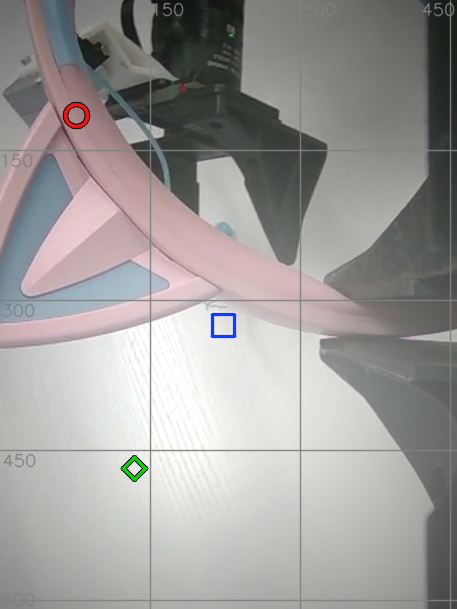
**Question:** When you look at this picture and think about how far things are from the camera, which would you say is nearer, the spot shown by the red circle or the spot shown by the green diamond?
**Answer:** spot shown by the red circle

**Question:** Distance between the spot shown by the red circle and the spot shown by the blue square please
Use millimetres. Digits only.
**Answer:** 378

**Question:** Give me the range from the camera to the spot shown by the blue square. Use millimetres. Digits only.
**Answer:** 492

